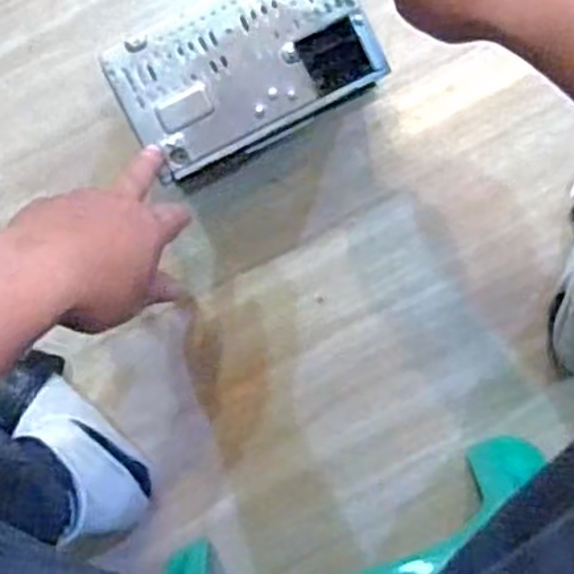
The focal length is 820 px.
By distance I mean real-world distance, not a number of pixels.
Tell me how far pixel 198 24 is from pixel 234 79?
4.5cm

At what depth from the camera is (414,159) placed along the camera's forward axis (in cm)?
73.4

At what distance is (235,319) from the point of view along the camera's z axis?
29.74 inches

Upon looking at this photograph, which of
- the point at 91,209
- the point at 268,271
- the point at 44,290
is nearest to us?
the point at 44,290

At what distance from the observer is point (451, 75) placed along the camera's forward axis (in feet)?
2.35

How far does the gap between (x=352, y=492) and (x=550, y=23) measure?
53.4 cm

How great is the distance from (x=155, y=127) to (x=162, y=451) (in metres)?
0.33

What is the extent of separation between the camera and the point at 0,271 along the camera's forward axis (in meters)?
0.39

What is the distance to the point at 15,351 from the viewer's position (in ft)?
1.26

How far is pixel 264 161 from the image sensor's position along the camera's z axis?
29.32 inches

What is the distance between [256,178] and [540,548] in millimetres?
440

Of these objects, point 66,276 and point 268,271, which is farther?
point 268,271

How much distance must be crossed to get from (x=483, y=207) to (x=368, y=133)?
0.12 m

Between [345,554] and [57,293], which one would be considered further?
[345,554]

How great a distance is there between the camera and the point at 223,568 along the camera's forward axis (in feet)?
2.53

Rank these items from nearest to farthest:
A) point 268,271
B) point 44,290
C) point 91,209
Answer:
1. point 44,290
2. point 91,209
3. point 268,271

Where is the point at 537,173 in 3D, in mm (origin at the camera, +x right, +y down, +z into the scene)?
(221, -102, 724)

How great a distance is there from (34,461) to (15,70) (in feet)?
1.17

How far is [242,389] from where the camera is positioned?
763 millimetres

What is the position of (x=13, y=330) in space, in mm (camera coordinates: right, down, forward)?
(-124, 18, 378)

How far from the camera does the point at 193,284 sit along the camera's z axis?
2.456 feet

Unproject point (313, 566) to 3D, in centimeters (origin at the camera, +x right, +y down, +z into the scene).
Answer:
(2.2, 24.0, 77.2)

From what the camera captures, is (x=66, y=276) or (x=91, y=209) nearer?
(x=66, y=276)
